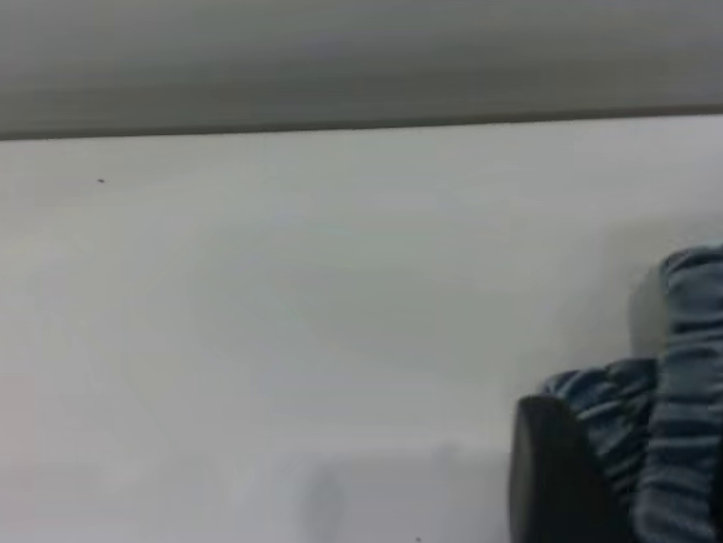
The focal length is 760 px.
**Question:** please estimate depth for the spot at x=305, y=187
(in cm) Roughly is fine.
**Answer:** 27 cm

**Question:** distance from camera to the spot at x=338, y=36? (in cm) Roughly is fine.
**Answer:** 29 cm

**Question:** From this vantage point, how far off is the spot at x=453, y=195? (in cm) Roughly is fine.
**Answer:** 26 cm

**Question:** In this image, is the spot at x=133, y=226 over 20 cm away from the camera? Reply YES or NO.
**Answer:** YES

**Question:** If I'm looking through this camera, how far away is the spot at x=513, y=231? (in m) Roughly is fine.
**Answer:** 0.25 m

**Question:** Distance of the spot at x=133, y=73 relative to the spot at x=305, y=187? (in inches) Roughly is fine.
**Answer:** 4 in

